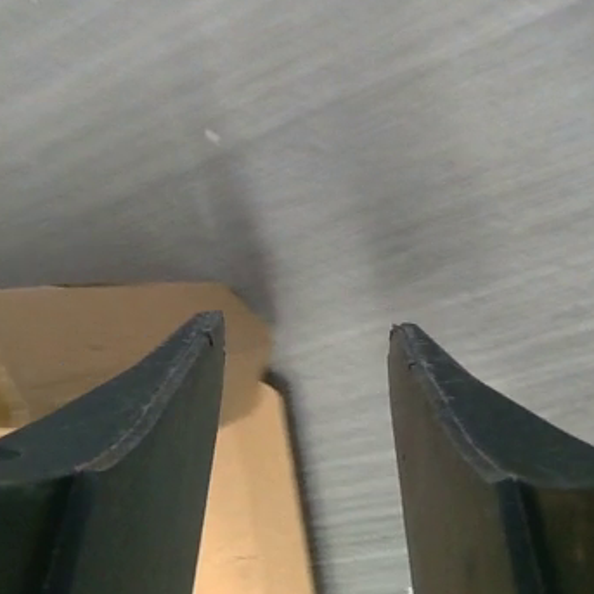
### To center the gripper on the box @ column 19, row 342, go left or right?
To bring the tool in line with the box @ column 19, row 342, nudge it left.

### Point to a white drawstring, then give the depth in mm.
I'd need a view that shows the white drawstring, and this one doesn't.

